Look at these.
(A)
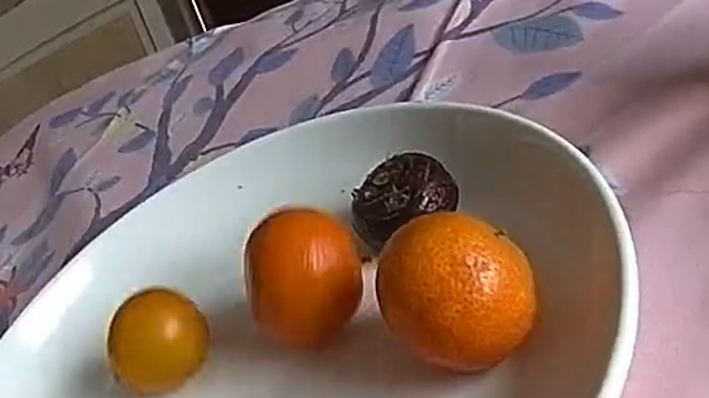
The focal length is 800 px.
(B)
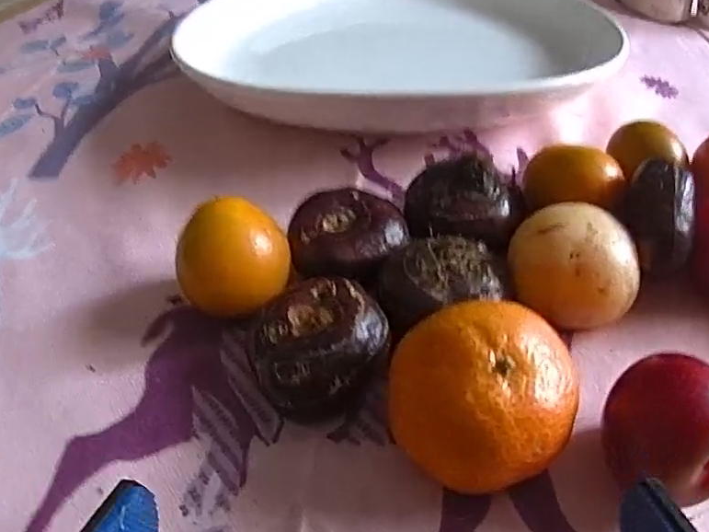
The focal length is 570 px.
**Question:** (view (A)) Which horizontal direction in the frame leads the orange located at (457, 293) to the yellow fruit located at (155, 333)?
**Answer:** left

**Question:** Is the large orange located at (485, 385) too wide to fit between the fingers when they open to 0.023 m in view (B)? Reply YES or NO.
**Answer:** YES

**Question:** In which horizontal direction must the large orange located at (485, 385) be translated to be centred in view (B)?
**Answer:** left

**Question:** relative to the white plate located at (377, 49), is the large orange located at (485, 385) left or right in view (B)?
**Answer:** right

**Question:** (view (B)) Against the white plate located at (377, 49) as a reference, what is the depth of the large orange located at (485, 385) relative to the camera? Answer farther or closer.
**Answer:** closer

